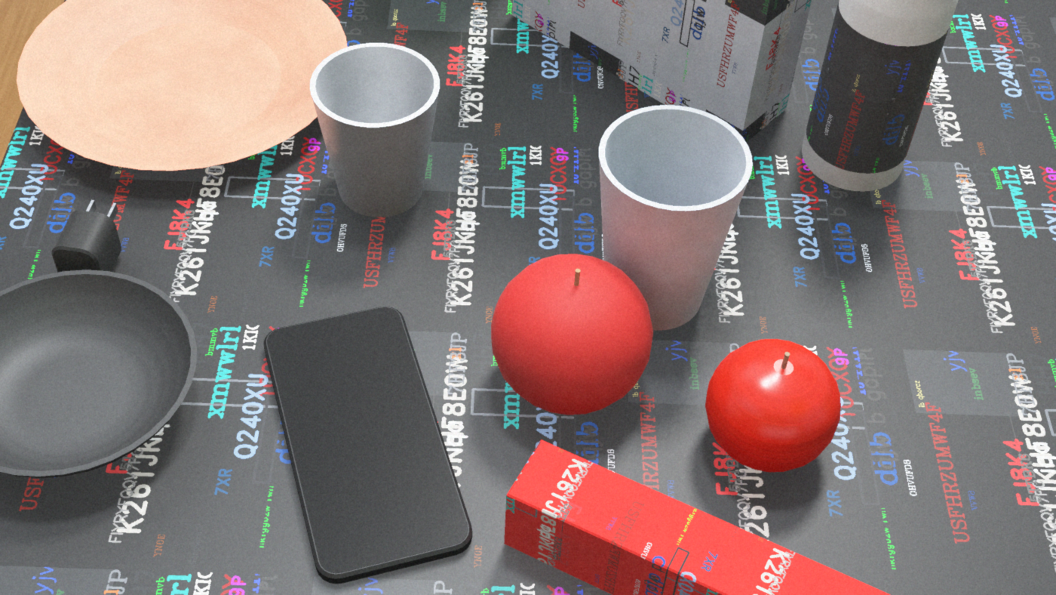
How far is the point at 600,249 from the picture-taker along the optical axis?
2.627ft

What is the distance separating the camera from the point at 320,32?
0.896 metres

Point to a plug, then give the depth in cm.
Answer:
(88, 242), 74.4 cm

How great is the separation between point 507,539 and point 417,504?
0.047 meters

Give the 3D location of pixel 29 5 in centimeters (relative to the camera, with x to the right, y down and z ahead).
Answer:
(-76.1, -44.5, 210.9)

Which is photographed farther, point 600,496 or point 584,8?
point 584,8

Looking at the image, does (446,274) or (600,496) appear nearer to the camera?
(600,496)

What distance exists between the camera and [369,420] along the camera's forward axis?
705 millimetres

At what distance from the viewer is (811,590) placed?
609 millimetres

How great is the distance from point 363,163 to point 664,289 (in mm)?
183

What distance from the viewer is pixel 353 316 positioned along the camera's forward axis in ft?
2.458

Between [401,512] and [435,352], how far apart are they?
0.351 ft

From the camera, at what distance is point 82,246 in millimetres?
741

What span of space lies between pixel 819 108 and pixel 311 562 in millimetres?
400

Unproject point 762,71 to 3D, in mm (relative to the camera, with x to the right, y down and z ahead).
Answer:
(140, -135, 823)

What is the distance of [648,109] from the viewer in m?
0.724

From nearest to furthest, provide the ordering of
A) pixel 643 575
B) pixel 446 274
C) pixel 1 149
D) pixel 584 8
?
pixel 643 575
pixel 446 274
pixel 584 8
pixel 1 149

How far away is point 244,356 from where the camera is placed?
2.425 ft
